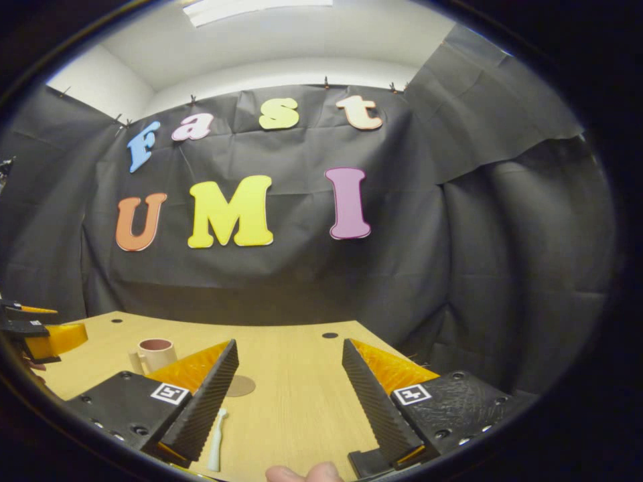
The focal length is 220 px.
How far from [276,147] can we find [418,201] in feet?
2.13

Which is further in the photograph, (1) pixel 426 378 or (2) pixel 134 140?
(2) pixel 134 140

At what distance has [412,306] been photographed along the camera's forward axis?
0.70 meters

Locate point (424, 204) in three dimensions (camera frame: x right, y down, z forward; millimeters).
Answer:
(400, -158, 746)

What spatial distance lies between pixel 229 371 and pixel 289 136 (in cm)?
101.2

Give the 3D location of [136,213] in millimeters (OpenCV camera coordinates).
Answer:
(-905, -170, 765)

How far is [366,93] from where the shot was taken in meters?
0.92

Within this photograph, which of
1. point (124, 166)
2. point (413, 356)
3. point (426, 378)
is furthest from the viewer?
point (124, 166)

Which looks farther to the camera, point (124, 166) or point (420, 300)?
point (124, 166)

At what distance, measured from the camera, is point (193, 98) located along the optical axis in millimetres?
931

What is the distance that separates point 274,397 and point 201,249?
0.67m

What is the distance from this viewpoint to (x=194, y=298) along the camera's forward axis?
27.65 inches

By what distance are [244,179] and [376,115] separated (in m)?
0.73

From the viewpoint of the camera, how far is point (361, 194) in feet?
2.54

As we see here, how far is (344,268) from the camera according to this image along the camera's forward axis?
75.8 cm

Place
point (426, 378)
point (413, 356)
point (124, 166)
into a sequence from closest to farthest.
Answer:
point (426, 378), point (413, 356), point (124, 166)

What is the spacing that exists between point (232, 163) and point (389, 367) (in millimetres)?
975

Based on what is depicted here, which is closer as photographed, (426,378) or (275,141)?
(426,378)

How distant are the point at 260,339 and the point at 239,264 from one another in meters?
0.32

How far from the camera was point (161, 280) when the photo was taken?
69.5 cm

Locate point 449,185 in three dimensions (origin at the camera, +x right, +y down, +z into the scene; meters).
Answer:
(0.495, -0.241, 0.691)

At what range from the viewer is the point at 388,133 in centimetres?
80.8

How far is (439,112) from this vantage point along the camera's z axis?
0.66 metres
